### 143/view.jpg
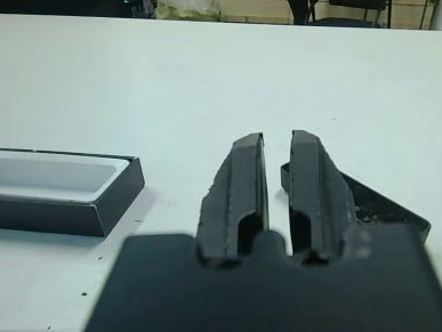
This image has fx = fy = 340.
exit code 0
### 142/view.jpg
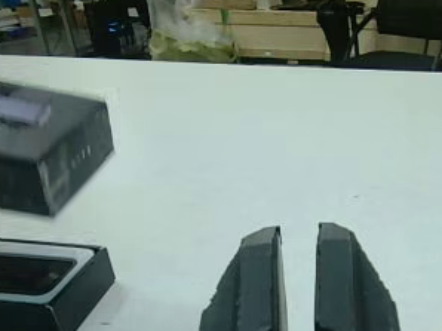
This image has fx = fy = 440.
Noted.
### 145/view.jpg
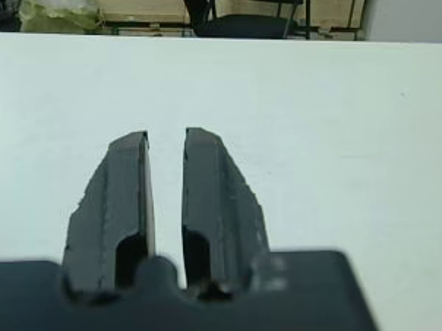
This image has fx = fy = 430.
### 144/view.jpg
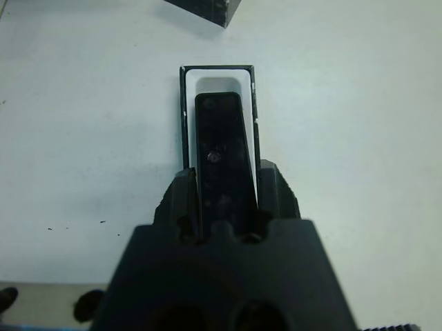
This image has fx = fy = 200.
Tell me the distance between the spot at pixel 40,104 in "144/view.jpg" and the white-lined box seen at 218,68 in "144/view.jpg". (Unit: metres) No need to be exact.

About 0.13 meters.

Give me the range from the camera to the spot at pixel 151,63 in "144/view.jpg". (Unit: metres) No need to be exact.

It's 0.15 meters away.

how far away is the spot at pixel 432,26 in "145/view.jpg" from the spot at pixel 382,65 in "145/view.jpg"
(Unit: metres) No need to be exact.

Somewhere around 2.15 meters.

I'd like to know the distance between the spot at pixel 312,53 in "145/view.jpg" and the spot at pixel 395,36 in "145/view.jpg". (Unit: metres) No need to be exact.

I get 2.20 meters.

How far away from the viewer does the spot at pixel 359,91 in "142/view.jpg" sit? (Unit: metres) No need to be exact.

Its depth is about 0.55 meters.

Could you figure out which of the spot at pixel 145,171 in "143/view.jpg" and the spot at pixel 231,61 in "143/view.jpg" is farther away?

The spot at pixel 231,61 in "143/view.jpg" is further away.

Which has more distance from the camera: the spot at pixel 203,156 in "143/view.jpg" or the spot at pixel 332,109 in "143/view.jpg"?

The spot at pixel 332,109 in "143/view.jpg" is deeper.

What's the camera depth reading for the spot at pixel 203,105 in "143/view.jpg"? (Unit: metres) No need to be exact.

Roughly 0.34 meters from the viewpoint.

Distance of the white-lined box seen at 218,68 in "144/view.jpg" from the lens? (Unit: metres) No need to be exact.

Looks like 0.13 meters.

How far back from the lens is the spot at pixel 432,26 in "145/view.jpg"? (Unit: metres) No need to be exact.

That's 2.43 meters.

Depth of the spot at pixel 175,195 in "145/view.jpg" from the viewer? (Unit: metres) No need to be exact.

I'd estimate 0.28 meters.

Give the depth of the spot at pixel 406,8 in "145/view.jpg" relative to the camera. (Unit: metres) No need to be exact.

Roughly 2.48 meters from the viewpoint.

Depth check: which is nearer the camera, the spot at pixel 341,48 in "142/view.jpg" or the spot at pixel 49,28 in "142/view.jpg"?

That's the spot at pixel 341,48 in "142/view.jpg".

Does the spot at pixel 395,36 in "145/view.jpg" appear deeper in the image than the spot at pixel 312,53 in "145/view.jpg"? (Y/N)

Y

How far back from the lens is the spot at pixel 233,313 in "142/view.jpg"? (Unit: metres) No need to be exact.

Roughly 0.08 meters.

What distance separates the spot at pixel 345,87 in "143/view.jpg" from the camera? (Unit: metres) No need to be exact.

I'd estimate 0.36 meters.

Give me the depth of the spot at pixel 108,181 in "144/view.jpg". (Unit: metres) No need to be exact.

0.15 meters from the camera.

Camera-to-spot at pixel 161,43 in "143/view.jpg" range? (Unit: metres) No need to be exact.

0.54 meters.

